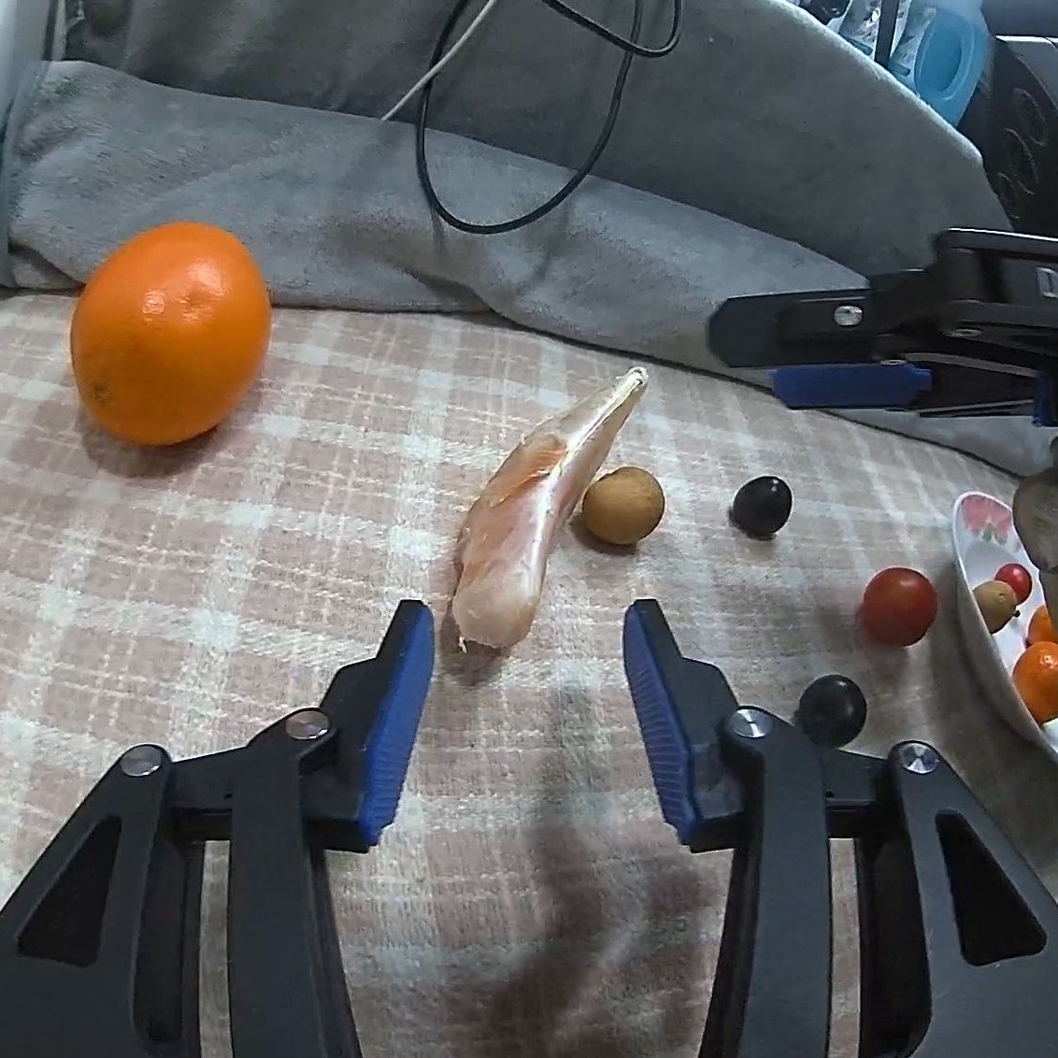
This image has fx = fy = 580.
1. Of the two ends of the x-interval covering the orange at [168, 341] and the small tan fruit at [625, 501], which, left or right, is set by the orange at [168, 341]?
Left.
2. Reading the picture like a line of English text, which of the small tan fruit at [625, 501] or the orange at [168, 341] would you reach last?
The small tan fruit.
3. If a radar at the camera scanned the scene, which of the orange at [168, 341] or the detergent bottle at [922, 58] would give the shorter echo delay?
The orange.
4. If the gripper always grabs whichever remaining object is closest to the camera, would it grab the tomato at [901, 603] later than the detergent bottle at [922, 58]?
No.
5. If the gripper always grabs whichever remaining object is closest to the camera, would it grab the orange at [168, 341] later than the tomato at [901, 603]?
No.
